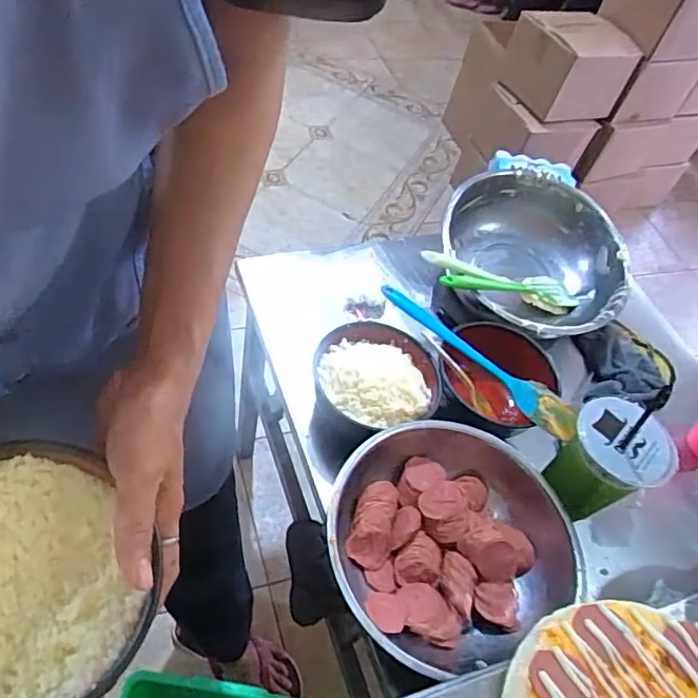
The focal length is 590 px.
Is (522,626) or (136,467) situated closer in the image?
(136,467)

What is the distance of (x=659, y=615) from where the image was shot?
44.2 cm

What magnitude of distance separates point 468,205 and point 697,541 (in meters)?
0.52

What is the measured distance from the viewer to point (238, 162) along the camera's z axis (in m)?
0.36

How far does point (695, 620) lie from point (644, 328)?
0.51 metres

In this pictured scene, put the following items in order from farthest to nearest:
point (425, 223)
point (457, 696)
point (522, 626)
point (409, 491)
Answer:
1. point (425, 223)
2. point (409, 491)
3. point (522, 626)
4. point (457, 696)

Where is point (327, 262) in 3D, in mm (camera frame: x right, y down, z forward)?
(-32, -122, 837)

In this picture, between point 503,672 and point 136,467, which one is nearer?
point 136,467

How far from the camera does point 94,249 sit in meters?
0.35

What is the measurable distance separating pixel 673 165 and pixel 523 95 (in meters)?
0.80

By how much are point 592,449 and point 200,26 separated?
48.5 cm

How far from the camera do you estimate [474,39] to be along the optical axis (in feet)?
6.48

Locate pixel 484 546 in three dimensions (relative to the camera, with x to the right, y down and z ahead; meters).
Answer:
(0.129, 0.191, 0.571)

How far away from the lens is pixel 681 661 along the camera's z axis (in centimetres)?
41.9

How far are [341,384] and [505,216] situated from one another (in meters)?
0.45

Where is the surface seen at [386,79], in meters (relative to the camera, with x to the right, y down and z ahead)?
(0.138, -1.038, 2.337)

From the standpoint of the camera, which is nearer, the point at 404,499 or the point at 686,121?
the point at 404,499

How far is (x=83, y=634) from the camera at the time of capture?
0.30 m

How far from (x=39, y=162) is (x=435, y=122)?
7.013ft

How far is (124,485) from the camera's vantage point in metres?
0.30

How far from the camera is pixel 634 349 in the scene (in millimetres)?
835

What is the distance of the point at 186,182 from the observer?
35.6 cm

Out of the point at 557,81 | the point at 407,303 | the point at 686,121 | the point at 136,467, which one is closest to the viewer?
the point at 136,467
